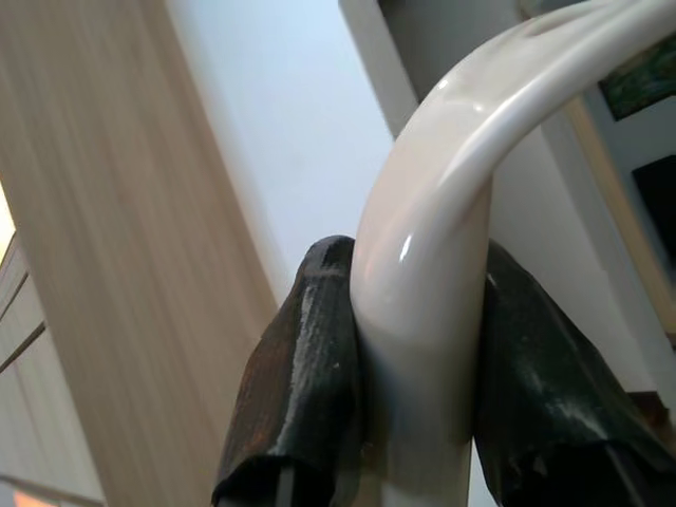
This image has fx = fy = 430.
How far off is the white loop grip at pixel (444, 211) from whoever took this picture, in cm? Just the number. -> 5.7
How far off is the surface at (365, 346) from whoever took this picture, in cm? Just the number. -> 6.1
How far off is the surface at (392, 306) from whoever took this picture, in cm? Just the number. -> 6.0
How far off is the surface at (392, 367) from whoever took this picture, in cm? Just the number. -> 6.2
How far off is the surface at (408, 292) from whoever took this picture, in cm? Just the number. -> 5.9
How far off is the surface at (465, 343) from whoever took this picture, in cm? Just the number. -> 6.3
